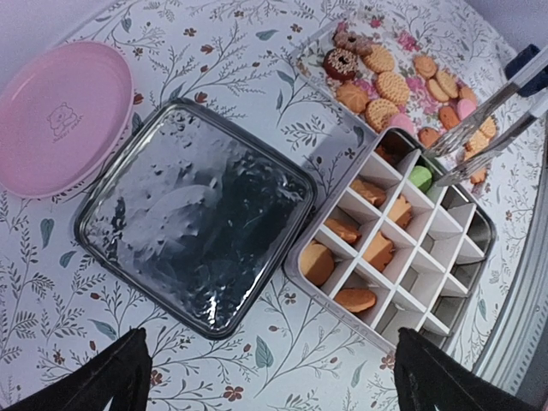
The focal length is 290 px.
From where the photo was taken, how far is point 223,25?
33.2 centimetres

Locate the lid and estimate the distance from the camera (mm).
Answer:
(192,219), 267 mm

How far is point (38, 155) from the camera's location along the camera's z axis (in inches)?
9.86

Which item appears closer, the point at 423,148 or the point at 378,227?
the point at 378,227

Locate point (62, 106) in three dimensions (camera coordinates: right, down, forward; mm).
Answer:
(-242, -110, 268)

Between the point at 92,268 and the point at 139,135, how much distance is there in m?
0.141

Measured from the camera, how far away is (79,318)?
0.744ft

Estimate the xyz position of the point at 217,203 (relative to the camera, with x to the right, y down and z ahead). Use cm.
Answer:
(-5.2, 0.2, 27.4)

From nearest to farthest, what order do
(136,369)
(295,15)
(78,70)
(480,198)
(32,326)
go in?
1. (136,369)
2. (32,326)
3. (78,70)
4. (480,198)
5. (295,15)

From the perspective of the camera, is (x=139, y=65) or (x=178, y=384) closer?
(x=178, y=384)

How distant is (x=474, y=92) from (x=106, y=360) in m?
0.556

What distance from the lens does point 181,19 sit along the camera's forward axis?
32.6cm

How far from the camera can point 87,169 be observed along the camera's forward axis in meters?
0.253

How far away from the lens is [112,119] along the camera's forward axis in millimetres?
273

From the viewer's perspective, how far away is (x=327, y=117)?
320mm

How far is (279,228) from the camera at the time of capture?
0.277m

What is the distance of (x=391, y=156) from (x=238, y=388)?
0.290 metres

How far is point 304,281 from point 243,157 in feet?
0.448
